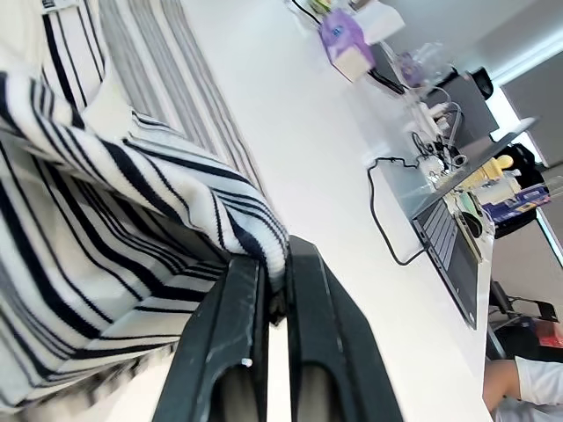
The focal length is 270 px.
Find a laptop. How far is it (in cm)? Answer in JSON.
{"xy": [433, 230], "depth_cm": 57.7}
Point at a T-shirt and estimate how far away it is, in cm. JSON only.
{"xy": [540, 404], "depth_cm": 76.7}
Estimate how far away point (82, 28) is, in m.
0.19
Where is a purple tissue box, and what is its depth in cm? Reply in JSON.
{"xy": [348, 53], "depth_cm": 58.5}
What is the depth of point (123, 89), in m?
0.20
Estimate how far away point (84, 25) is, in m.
0.19
